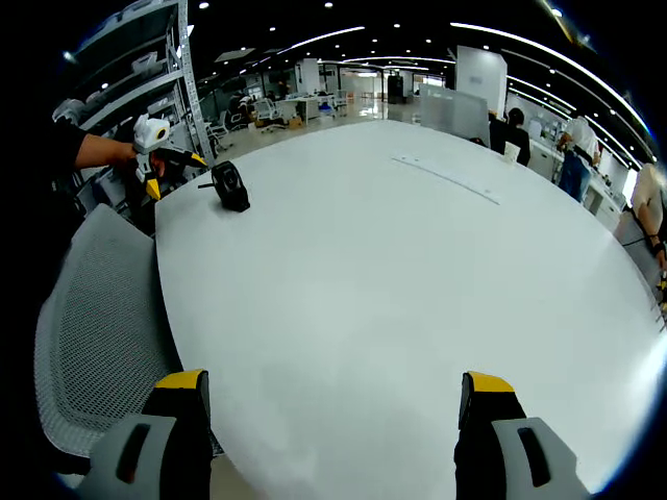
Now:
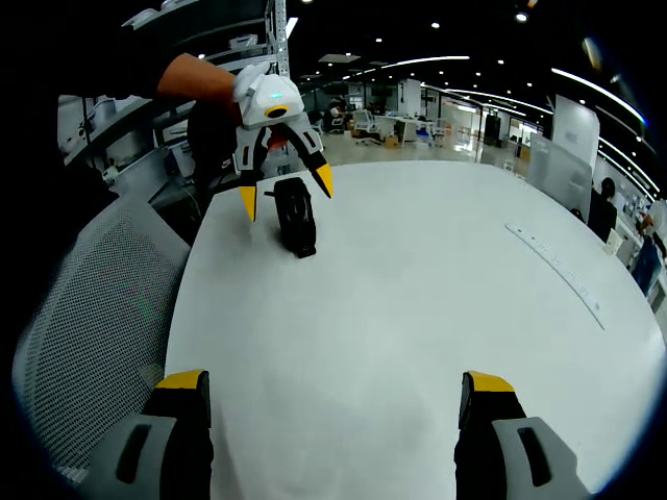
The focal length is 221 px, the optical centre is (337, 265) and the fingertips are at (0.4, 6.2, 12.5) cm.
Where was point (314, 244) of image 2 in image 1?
[248, 200]
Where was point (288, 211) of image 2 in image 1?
[226, 183]
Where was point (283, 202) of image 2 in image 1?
[221, 178]
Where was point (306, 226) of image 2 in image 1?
[240, 190]
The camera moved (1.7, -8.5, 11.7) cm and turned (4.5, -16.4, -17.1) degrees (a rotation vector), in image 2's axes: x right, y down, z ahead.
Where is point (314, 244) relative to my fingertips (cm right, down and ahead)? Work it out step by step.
Same point in image 1: (248, 200)
Lens distortion: too large to triangulate
Depth ≈ 29.8 cm
Right of the camera = (x − centre x) × depth / focal length = (314 − 337) × 29.8 / 221 = -3.1 cm
Down from the camera = (y − centre y) × depth / focal length = (244 − 265) × 29.8 / 221 = -2.8 cm
Offset = (right, down, depth) − fingertips = (-3.1, -2.8, 29.8) − (0.4, 6.2, 12.5) = (-3.5, -9.0, 17.3) cm
Would the fingertips close on that exact spot? no
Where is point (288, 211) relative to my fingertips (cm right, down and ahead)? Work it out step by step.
Same point in image 1: (226, 183)
Lens distortion: too large to triangulate
Depth ≈ 28.2 cm
Right of the camera ≈ -6.5 cm
Down from the camera ≈ -7.1 cm
Offset = (right, down, depth) − fingertips = (-6.5, -7.1, 28.2) − (0.4, 6.2, 12.5) = (-6.9, -13.3, 15.7) cm
Would the fingertips close on that exact spot? no
